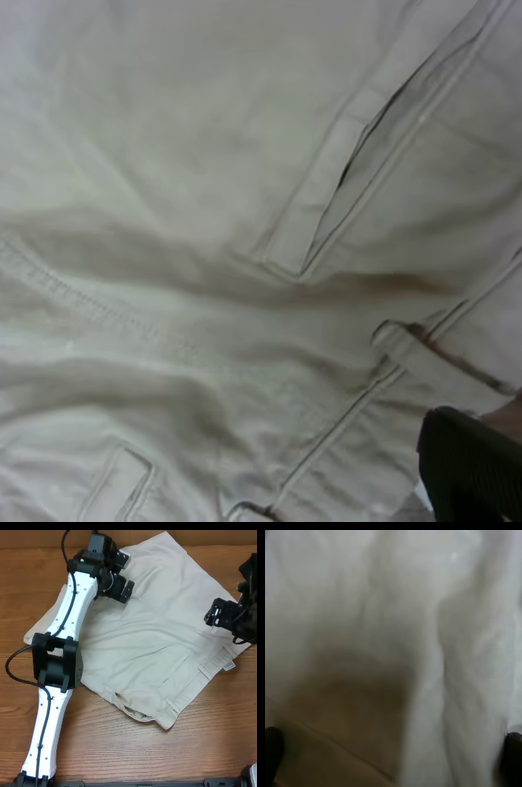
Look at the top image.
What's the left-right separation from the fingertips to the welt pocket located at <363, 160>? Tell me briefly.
Roughly 6.4 centimetres to the right.
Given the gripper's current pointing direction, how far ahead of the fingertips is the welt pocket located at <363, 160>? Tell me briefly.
11.2 centimetres along the approach axis.
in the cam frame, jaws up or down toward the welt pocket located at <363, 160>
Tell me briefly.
Camera frame says up.
